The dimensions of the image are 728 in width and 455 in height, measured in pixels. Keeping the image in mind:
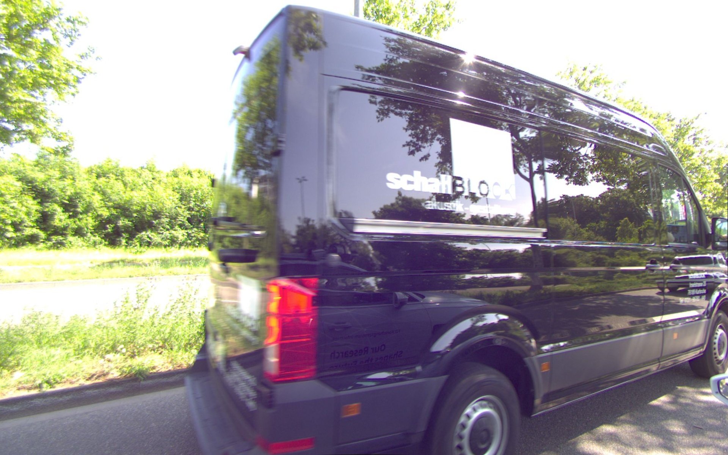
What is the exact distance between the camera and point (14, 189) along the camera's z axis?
3.74 ft

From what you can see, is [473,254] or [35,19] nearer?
[35,19]

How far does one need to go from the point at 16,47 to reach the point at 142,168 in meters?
0.47

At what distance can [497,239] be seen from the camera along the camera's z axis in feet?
6.77

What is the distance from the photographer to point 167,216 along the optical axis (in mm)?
1267

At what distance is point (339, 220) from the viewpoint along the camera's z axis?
65.6 inches

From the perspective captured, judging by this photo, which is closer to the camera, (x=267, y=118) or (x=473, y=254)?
(x=267, y=118)

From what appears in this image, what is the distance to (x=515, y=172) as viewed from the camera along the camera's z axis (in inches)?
174

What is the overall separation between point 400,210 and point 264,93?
80cm

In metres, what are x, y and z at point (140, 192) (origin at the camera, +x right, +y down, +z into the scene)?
(-0.81, -0.13, 1.33)

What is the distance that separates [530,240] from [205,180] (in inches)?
74.5

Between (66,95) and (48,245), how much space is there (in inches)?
19.0

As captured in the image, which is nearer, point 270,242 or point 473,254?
point 270,242

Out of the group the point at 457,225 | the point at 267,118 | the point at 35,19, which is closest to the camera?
the point at 35,19

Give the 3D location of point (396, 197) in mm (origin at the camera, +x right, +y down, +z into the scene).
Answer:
(143, -152, 1809)

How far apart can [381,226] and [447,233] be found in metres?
0.51

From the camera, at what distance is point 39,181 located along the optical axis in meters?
1.17

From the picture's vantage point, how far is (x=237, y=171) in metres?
1.46

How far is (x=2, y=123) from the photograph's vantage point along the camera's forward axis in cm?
117

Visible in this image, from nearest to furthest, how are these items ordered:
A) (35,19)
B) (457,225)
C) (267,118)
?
(35,19)
(267,118)
(457,225)

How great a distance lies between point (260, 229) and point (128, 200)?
0.44 m

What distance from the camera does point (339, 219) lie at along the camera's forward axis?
1691 mm

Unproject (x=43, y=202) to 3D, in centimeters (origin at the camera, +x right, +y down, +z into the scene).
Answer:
(-101, -8, 117)
